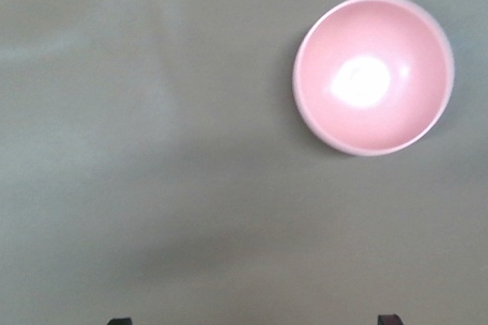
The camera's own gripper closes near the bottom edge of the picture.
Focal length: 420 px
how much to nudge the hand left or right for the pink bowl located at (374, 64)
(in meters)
right by 0.098
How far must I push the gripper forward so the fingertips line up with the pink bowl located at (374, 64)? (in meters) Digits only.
0.245
